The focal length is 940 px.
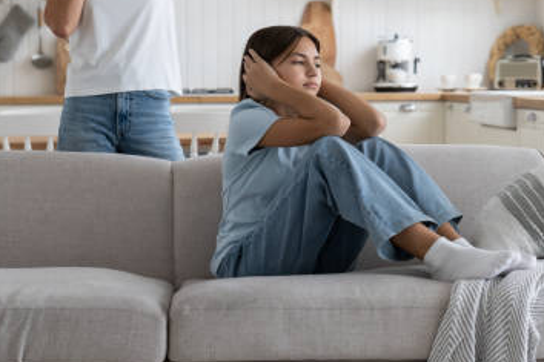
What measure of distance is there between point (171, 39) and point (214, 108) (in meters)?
2.37

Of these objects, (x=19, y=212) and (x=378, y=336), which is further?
(x=19, y=212)

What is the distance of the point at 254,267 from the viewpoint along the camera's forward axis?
210 centimetres

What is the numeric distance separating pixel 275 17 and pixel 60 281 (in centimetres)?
369

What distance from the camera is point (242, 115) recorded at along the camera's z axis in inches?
87.1

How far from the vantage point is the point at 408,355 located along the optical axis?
1868 mm

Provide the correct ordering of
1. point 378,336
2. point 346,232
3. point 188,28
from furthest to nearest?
1. point 188,28
2. point 346,232
3. point 378,336

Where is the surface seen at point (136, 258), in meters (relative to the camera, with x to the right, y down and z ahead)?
(-0.34, 0.19, 2.38)

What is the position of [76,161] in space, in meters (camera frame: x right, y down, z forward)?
(-0.50, -0.05, 2.41)

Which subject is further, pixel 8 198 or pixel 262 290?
pixel 8 198

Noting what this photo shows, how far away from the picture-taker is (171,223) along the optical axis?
2.41 meters

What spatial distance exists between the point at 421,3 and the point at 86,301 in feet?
13.1

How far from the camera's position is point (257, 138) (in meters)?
2.16

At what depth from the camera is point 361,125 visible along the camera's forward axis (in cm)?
239

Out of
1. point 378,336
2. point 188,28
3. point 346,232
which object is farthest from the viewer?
point 188,28

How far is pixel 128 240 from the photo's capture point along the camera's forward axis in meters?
2.38

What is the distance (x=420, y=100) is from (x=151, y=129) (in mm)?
2750

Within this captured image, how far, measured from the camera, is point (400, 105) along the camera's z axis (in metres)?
4.94

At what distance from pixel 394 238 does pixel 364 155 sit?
263 millimetres

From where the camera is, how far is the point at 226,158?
2.25 m

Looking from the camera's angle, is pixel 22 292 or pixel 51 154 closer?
pixel 22 292

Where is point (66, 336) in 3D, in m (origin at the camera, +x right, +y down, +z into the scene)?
(-0.39, 0.30, 1.83)

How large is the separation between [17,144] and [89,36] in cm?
111
